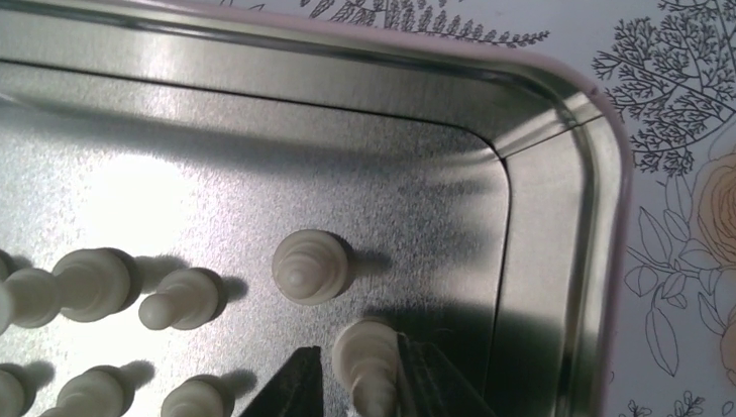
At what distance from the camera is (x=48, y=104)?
0.12m

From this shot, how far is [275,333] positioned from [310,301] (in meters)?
0.02

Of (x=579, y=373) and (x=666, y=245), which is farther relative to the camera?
(x=666, y=245)

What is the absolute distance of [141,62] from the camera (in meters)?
0.10

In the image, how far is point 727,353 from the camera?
0.13 meters

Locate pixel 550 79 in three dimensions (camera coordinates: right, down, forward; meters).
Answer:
(0.030, -0.022, 0.073)

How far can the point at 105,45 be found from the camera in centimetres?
9.3

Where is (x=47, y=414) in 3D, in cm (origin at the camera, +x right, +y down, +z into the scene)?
(-7.4, 4.7, 9.7)

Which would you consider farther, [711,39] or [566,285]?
[711,39]

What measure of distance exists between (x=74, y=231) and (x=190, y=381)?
5.2cm

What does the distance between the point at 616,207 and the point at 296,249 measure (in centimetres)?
7.0

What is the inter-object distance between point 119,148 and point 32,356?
6.2 cm

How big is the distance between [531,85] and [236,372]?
0.10m

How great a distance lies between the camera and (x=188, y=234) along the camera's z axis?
4.66 inches

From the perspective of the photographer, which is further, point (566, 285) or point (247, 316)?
point (247, 316)

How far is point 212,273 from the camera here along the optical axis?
11.8cm

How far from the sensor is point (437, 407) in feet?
0.22

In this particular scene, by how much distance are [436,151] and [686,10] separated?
88 mm

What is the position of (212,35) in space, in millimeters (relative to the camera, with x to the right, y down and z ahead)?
(-28, -32, 79)

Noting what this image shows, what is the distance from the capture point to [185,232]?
11.8cm

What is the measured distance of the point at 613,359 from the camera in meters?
0.13
